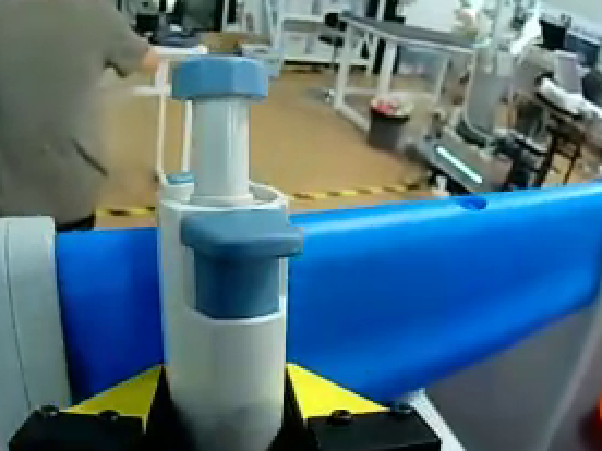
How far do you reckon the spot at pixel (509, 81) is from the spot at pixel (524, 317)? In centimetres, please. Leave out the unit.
284.4
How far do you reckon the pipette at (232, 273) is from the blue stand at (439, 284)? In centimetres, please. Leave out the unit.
9.2
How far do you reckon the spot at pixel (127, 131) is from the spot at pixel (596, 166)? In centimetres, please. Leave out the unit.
412.0
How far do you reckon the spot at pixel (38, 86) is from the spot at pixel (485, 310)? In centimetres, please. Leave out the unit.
112.4
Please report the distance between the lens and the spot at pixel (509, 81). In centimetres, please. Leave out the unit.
258.6
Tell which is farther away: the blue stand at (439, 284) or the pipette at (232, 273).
blue stand
